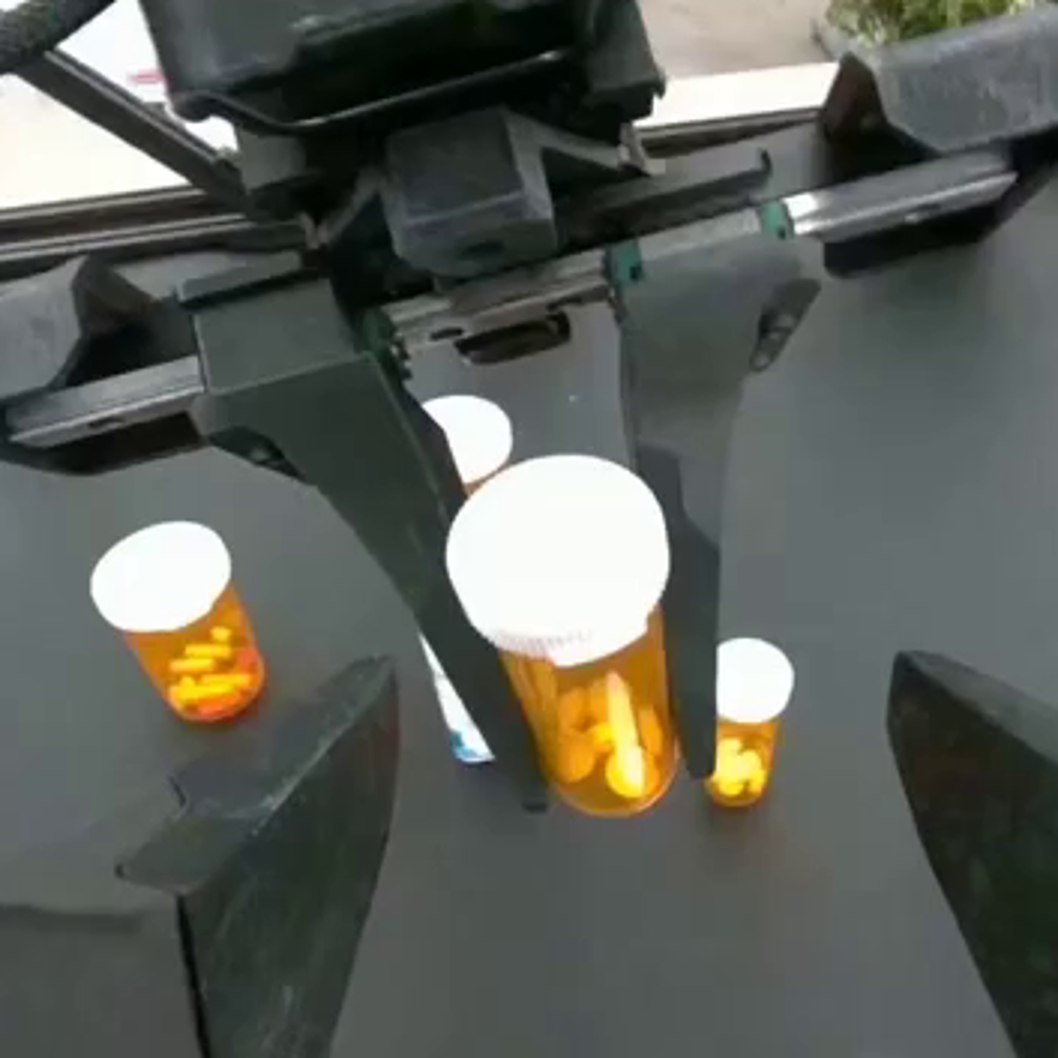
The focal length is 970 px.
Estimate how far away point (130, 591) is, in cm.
33.0
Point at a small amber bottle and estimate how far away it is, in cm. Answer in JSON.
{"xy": [555, 546], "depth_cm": 11.2}
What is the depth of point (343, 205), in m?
0.140
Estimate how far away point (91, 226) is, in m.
0.620
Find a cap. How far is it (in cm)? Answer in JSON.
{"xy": [756, 666], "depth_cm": 29.4}
